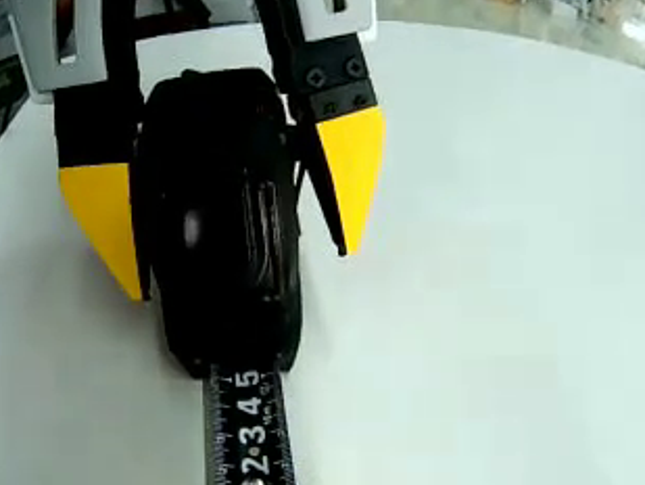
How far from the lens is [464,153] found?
0.244 metres

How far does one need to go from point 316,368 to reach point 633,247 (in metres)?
0.190

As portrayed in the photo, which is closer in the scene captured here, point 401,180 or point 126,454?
point 126,454

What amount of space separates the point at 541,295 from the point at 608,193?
0.370ft

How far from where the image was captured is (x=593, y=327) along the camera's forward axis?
0.167 m

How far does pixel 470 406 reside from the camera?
0.143 metres

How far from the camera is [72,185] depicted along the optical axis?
12.3cm

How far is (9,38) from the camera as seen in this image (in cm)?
77.2

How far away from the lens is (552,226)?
20.8 cm

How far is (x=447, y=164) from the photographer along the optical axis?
0.775 ft

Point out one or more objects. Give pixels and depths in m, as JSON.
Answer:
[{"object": "blade", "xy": [251, 442], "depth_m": 0.120}]

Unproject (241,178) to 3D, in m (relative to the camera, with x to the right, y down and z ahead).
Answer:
(-0.023, -0.019, 0.127)

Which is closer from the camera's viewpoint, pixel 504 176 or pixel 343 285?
pixel 343 285

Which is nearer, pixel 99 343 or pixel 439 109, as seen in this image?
pixel 99 343

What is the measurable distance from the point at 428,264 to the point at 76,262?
6.24 inches

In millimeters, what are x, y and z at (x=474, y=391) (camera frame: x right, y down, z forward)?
(56, 52, 147)

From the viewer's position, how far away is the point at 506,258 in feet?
0.626

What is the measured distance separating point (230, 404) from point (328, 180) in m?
0.076
